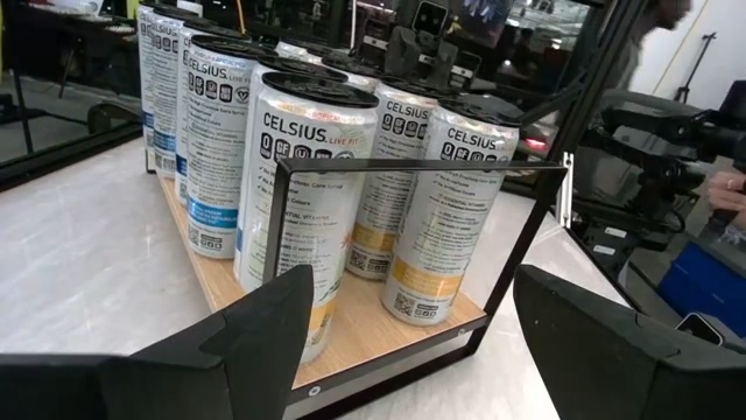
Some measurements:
Query: Do you know how far the fingertips are from the can @ <472, 134>?
(a) 243 millimetres (b) 70 millimetres (c) 451 millimetres (d) 131 millimetres
Result: (d)
Query: Relative move from jaws to the black frame rail @ <291, 167>?
(a) right: 42 millimetres, down: 23 millimetres, forward: 43 millimetres (b) left: 42 millimetres, down: 23 millimetres, forward: 43 millimetres (c) left: 42 millimetres, up: 23 millimetres, forward: 43 millimetres (d) right: 42 millimetres, up: 23 millimetres, forward: 43 millimetres
Result: (c)
